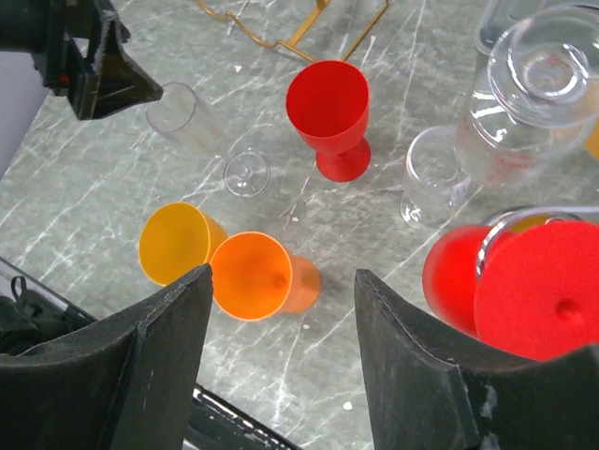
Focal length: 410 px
The range from the camera to the point at (59, 111) is 69.4 cm.
In this image, the depth of the point at (245, 424) is roughly 51.8 cm.
Between the point at (493, 259) and the point at (276, 164), the nearer to the camera turns out to be the point at (493, 259).
Of the point at (583, 322) and the point at (431, 93), the camera is closer to the point at (583, 322).
